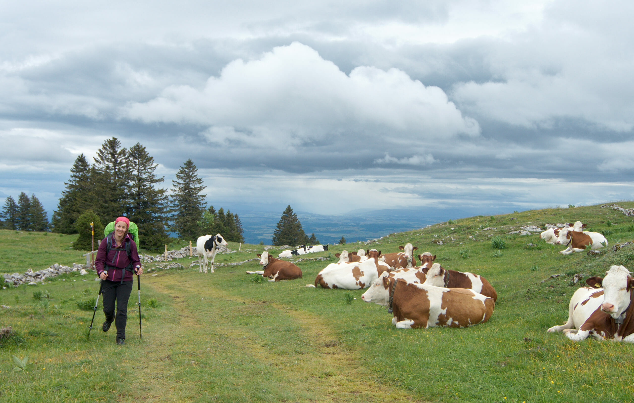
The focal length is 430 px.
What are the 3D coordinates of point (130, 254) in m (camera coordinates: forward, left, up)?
(10.02, 4.36, -1.25)

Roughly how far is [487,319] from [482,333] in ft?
6.00

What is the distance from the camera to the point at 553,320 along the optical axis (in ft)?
34.3

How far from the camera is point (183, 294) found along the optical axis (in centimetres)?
2065

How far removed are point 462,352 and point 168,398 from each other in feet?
19.0

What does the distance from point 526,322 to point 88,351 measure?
33.3 ft

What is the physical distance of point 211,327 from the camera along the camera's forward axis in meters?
13.1

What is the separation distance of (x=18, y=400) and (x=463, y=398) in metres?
6.48

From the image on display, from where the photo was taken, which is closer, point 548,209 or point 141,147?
point 548,209

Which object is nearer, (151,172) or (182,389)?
(182,389)

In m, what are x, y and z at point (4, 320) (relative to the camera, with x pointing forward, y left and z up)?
(11.08, 8.15, -3.10)

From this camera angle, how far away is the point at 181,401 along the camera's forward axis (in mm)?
6605

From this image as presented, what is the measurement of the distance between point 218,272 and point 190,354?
1866 cm

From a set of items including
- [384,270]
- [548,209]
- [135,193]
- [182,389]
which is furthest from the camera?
[135,193]

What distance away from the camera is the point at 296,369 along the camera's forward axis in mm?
8727

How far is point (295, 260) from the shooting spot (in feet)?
104

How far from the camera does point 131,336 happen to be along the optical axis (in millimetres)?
10683

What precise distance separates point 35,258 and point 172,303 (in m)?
22.4

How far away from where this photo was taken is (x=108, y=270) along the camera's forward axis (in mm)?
9852

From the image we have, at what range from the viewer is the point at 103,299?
10.0m

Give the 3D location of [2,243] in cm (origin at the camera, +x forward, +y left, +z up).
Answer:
(4424, 3257, -443)

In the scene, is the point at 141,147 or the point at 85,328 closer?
the point at 85,328

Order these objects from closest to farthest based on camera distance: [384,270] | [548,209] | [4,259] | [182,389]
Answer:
1. [182,389]
2. [384,270]
3. [4,259]
4. [548,209]
